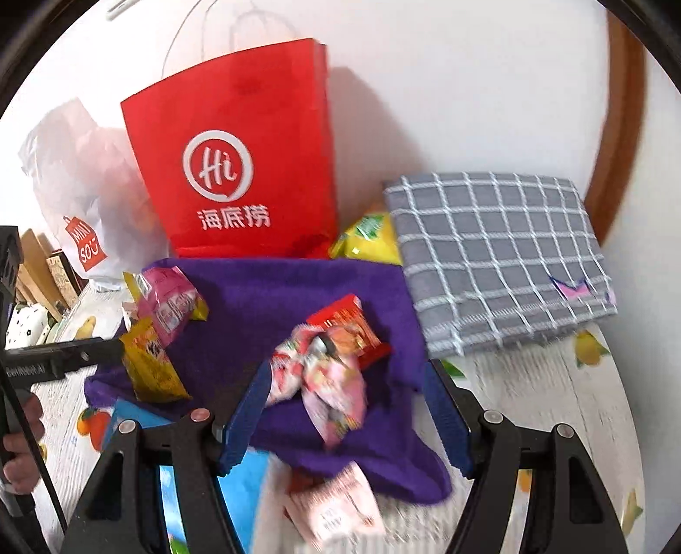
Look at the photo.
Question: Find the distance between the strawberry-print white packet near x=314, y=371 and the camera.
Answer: Around 18.4 cm.

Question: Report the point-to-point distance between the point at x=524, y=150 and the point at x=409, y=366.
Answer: Around 36.8 cm.

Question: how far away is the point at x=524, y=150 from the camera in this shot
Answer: Around 31.0 cm.

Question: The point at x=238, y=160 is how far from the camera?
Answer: Around 23.9 cm.

